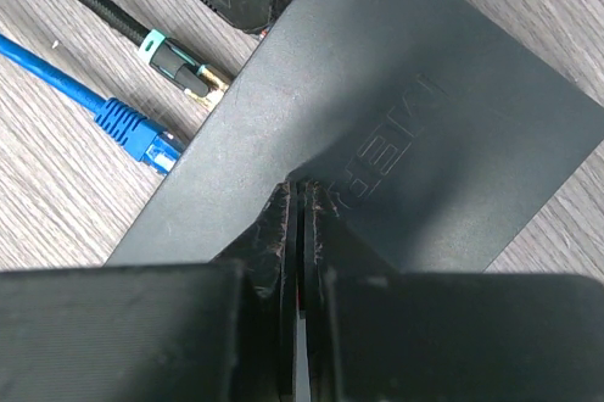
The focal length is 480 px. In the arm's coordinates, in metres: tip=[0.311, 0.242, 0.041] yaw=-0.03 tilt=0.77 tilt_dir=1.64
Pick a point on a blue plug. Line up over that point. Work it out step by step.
Blue plug: pixel (144, 137)
Going straight down, the gripper lands at: (312, 181)
Gap right in the picture ≈ -0.056 m
Gap up in the picture ≈ 0.017 m
Picture right, in the arm's axes = (cos(yaw), sin(yaw)) = (cos(-0.03), sin(-0.03)) = (1.000, -0.030)
Picture up, in the arm's axes = (-sin(yaw), cos(yaw)) = (0.030, 1.000)
Move = gap right · picture right + gap up · picture up = -0.056 · (1.000, -0.030) + 0.017 · (0.030, 1.000) = (-0.055, 0.019) m
Target = tip + move = (0.311, 0.242) + (-0.055, 0.019) = (0.256, 0.261) m
Distance to move = √((-0.055)² + 0.019²) = 0.058 m
Already lined up (within 0.02 m)? 0.058 ≥ 0.02, so no
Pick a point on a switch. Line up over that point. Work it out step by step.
Switch: pixel (432, 105)
Going straight down, the gripper lands at: (312, 181)
Gap right in the picture ≈ 0.038 m
Gap up in the picture ≈ 0.029 m
Picture right, in the arm's axes = (cos(yaw), sin(yaw)) = (cos(-0.03), sin(-0.03)) = (1.000, -0.030)
Picture up, in the arm's axes = (-sin(yaw), cos(yaw)) = (0.030, 1.000)
Move = gap right · picture right + gap up · picture up = 0.038 · (1.000, -0.030) + 0.029 · (0.030, 1.000) = (0.039, 0.028) m
Target = tip + move = (0.311, 0.242) + (0.039, 0.028) = (0.350, 0.270) m
Distance to move = √(0.039² + 0.028²) = 0.048 m
Already lined up (within 0.02 m)? 0.048 ≥ 0.02, so no
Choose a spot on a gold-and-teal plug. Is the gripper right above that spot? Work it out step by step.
Gold-and-teal plug: pixel (182, 72)
Going straight down, the gripper lands at: (312, 181)
Gap right in the picture ≈ -0.040 m
Gap up in the picture ≈ 0.039 m
Picture right, in the arm's axes = (cos(yaw), sin(yaw)) = (cos(-0.03), sin(-0.03)) = (1.000, -0.030)
Picture up, in the arm's axes = (-sin(yaw), cos(yaw)) = (0.030, 1.000)
Move = gap right · picture right + gap up · picture up = -0.040 · (1.000, -0.030) + 0.039 · (0.030, 1.000) = (-0.039, 0.040) m
Target = tip + move = (0.311, 0.242) + (-0.039, 0.040) = (0.272, 0.282) m
Distance to move = √((-0.039)² + 0.040²) = 0.056 m
Lined up (within 0.02 m)? 0.056 ≥ 0.02, so no
